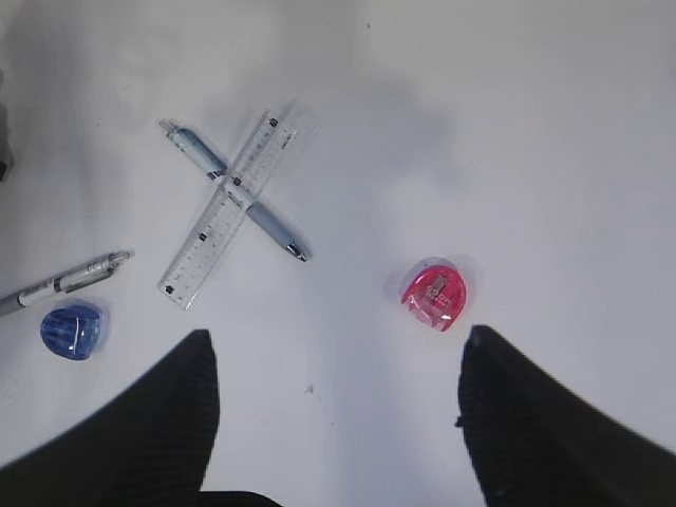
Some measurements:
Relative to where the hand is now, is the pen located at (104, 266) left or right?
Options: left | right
left
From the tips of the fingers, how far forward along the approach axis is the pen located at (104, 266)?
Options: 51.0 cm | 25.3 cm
25.3 cm
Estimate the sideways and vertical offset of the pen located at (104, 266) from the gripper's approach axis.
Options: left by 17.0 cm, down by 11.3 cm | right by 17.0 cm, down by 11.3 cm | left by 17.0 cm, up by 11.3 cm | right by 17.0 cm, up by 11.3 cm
left by 17.0 cm, down by 11.3 cm
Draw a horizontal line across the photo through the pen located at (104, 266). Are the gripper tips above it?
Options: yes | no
no
